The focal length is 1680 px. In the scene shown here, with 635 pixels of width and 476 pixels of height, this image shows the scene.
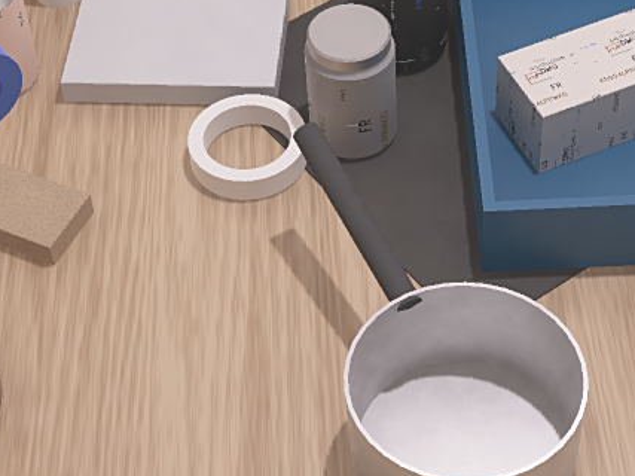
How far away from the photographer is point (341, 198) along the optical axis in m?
1.272

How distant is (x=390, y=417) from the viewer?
4.170 feet

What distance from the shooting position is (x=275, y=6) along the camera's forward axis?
60.47 inches

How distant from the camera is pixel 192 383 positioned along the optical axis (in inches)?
51.38

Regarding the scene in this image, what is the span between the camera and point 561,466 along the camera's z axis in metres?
1.166

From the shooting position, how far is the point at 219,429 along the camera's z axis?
127.7cm
